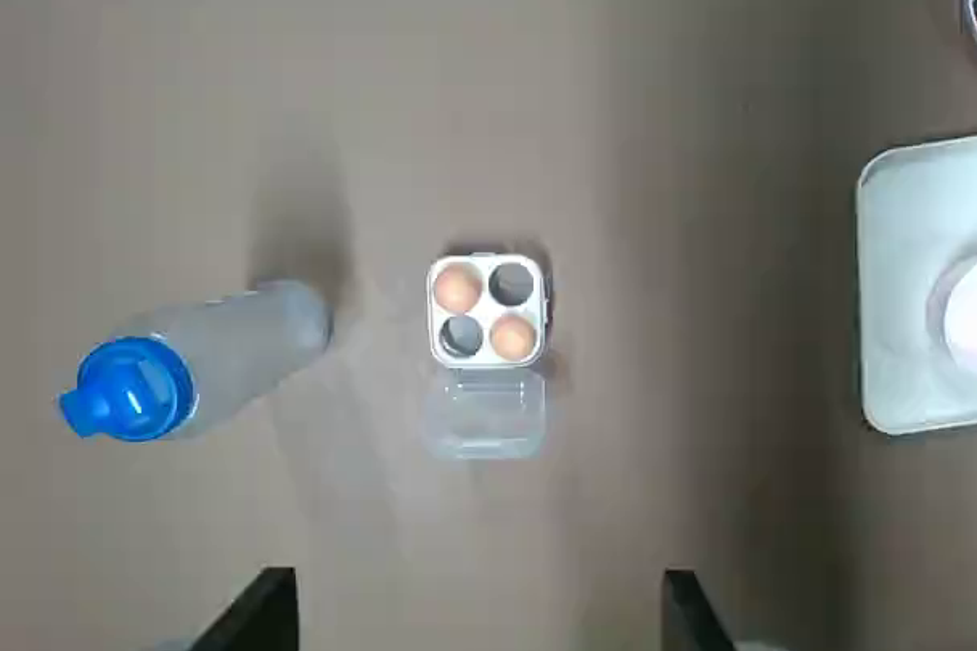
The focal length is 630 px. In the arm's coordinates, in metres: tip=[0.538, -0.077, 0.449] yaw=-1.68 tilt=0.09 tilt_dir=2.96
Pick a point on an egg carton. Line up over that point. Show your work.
Egg carton: at (487, 312)
Where the gripper would land: (517, 336)
Offset right in the picture ≈ -0.027 m
Offset up in the picture ≈ 0.020 m
Picture right, in the arm's axes = (cos(yaw), sin(yaw)) = (cos(-1.68), sin(-1.68)) = (-0.109, -0.994)
Picture up, in the arm's axes = (-sin(yaw), cos(yaw)) = (0.994, -0.109)
Move = offset right × picture right + offset up × picture up = -0.027 × (-0.109, -0.994) + 0.020 × (0.994, -0.109) = (0.023, 0.025) m
New position = tip + move = (0.538, -0.077) + (0.023, 0.025) = (0.561, -0.052) m
Distance to move = √(0.023² + 0.025²) = 0.034 m
Already lined up (within 0.02 m)? 0.034 ≥ 0.02, so no
